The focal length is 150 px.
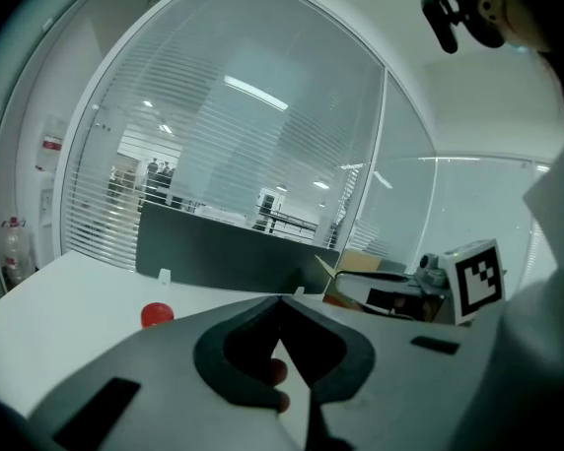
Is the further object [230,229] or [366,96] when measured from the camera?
[366,96]

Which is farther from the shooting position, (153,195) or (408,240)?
(408,240)

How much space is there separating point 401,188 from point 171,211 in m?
1.375

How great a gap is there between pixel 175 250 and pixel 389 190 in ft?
3.932

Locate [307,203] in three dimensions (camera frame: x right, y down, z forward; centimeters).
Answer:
(11.0, -9.7, 64.0)

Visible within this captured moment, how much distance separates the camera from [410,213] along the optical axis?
108.6 cm

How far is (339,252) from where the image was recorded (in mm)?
763

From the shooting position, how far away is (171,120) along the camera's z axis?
1.157 feet

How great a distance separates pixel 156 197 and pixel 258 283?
0.479 meters

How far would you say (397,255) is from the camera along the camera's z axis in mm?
1131

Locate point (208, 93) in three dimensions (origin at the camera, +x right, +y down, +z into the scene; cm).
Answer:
(-25.2, -45.9, 37.3)

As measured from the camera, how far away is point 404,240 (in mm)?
1136

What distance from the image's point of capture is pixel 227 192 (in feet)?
1.645

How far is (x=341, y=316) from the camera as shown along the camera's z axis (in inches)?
2.92

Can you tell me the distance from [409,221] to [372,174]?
0.803 metres

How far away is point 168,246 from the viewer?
38.6cm

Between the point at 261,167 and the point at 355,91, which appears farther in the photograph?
the point at 355,91

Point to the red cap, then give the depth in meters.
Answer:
(157, 314), 0.100 meters
